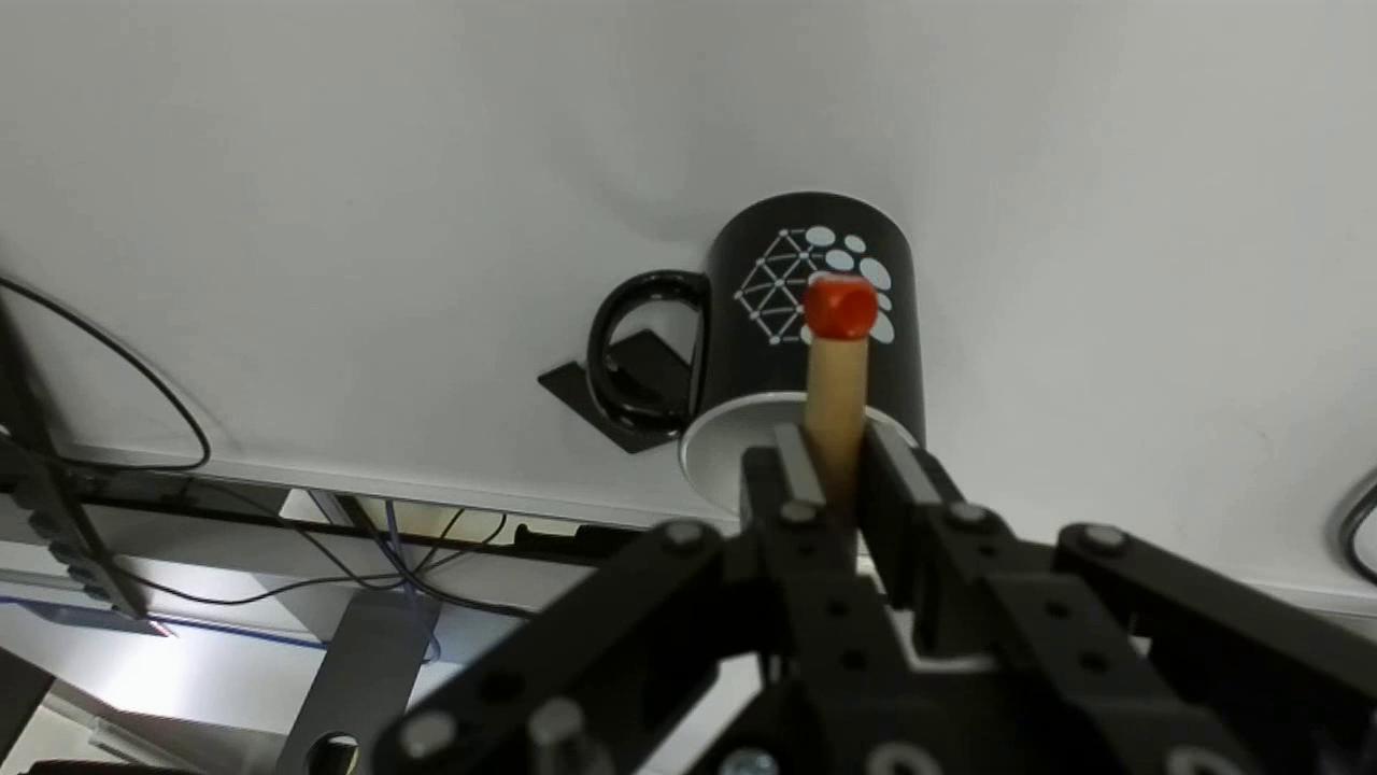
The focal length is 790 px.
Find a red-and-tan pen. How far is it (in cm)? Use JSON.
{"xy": [839, 299], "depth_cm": 15.4}
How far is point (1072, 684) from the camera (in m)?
0.09
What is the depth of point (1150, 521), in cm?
42.9
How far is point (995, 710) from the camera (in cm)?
9.0
